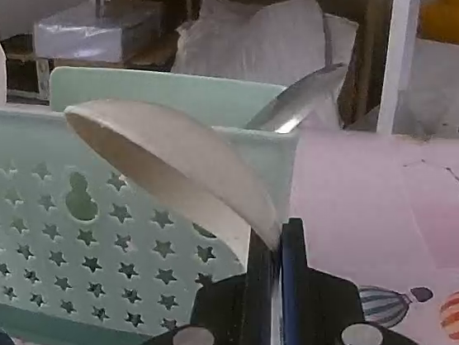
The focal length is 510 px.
If the image were mistakenly rotated a full 360 degrees, which side of centre would the holder at 80,223 land on, right or left?

Left

To centre the holder at 80,223 in a zoomed-in view, which direction should the image itself be dragged, right or left?

Right

